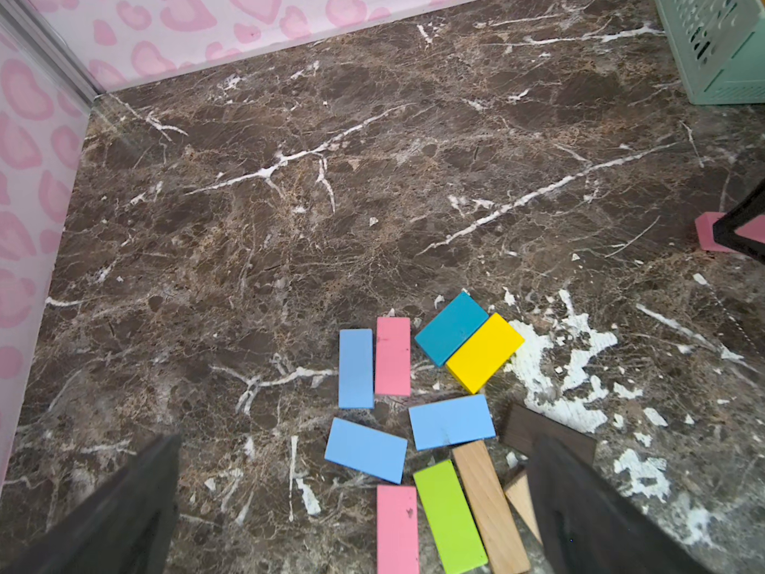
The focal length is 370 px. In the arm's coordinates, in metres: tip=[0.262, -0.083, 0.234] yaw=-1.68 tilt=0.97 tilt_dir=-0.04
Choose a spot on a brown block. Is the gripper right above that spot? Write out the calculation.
Brown block: at (501, 539)
Where the gripper would land: (379, 459)
Error right in the picture: about 0.080 m
Error up in the picture: about -0.045 m
Picture right, in the arm's axes = (cos(yaw), sin(yaw)) = (cos(-1.68), sin(-1.68)) = (-0.109, -0.994)
Picture up, in the arm's axes = (-sin(yaw), cos(yaw)) = (0.994, -0.109)
Move = error right * picture right + error up * picture up = 0.080 * (-0.109, -0.994) + (-0.045) * (0.994, -0.109) = (-0.053, -0.075) m
Target = tip + move = (0.262, -0.083) + (-0.053, -0.075) = (0.209, -0.158) m
Length of the move = sqrt((-0.053)^2 + (-0.075)^2) = 0.092 m
Lined up (within 0.02 m)? 0.092 >= 0.02, so no
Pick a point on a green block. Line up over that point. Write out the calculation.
Green block: at (457, 539)
Where the gripper would land: (379, 459)
Error right in the picture: about 0.051 m
Error up in the picture: about -0.045 m
Picture right, in the arm's axes = (cos(yaw), sin(yaw)) = (cos(-1.68), sin(-1.68)) = (-0.109, -0.994)
Picture up, in the arm's axes = (-sin(yaw), cos(yaw)) = (0.994, -0.109)
Move = error right * picture right + error up * picture up = 0.051 * (-0.109, -0.994) + (-0.045) * (0.994, -0.109) = (-0.050, -0.046) m
Target = tip + move = (0.262, -0.083) + (-0.050, -0.046) = (0.212, -0.129) m
Length of the move = sqrt((-0.050)^2 + (-0.046)^2) = 0.068 m
Lined up before the move (within 0.02 m)? 0.068 >= 0.02, so no
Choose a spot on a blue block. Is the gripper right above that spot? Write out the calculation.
Blue block: at (362, 448)
Where the gripper would land: (379, 459)
Error right in the picture: about -0.014 m
Error up in the picture: about 0.008 m
Picture right, in the arm's axes = (cos(yaw), sin(yaw)) = (cos(-1.68), sin(-1.68)) = (-0.109, -0.994)
Picture up, in the arm's axes = (-sin(yaw), cos(yaw)) = (0.994, -0.109)
Move = error right * picture right + error up * picture up = -0.014 * (-0.109, -0.994) + 0.008 * (0.994, -0.109) = (0.009, 0.013) m
Target = tip + move = (0.262, -0.083) + (0.009, 0.013) = (0.271, -0.070) m
Length of the move = sqrt(0.009^2 + 0.013^2) = 0.016 m
Lined up (within 0.02 m)? 0.016 < 0.02, so yes
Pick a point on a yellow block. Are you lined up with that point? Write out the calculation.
Yellow block: at (497, 340)
Where the gripper would land: (379, 459)
Error right in the picture: about 0.099 m
Error up in the picture: about 0.080 m
Picture right, in the arm's axes = (cos(yaw), sin(yaw)) = (cos(-1.68), sin(-1.68)) = (-0.109, -0.994)
Picture up, in the arm's axes = (-sin(yaw), cos(yaw)) = (0.994, -0.109)
Move = error right * picture right + error up * picture up = 0.099 * (-0.109, -0.994) + 0.080 * (0.994, -0.109) = (0.069, -0.107) m
Target = tip + move = (0.262, -0.083) + (0.069, -0.107) = (0.331, -0.190) m
Length of the move = sqrt(0.069^2 + (-0.107)^2) = 0.127 m
Lined up (within 0.02 m)? 0.127 >= 0.02, so no
